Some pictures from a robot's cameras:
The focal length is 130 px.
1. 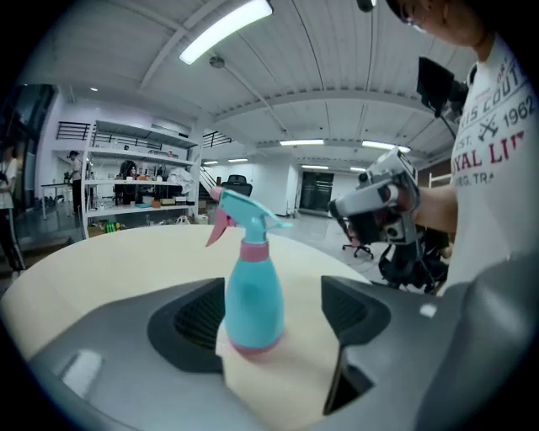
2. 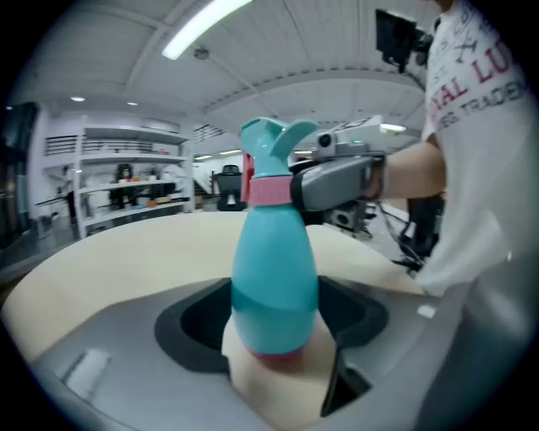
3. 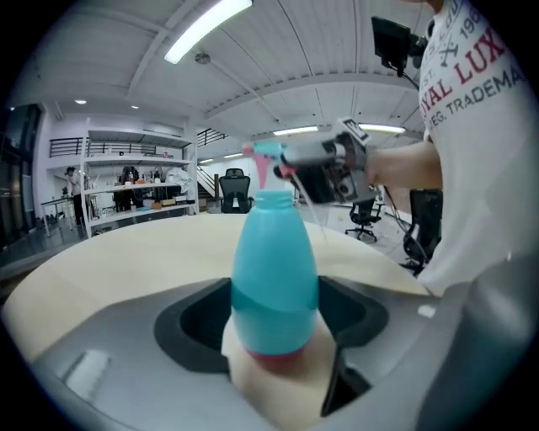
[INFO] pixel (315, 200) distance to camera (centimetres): 23
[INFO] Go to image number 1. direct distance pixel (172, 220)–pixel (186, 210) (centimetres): 46
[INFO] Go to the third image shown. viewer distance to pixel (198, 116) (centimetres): 232
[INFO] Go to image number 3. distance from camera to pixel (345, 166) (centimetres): 19
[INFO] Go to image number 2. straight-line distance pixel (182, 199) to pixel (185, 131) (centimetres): 159
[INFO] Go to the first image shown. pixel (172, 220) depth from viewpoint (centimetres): 208
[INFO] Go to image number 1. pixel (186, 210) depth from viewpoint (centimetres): 250
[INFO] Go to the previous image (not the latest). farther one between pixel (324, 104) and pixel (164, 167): pixel (324, 104)
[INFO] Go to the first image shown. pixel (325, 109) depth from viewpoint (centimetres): 202
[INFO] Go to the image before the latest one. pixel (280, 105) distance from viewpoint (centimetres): 244
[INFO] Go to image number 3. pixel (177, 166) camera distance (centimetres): 221
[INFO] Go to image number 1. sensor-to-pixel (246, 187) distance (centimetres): 203
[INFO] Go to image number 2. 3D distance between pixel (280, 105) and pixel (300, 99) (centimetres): 50
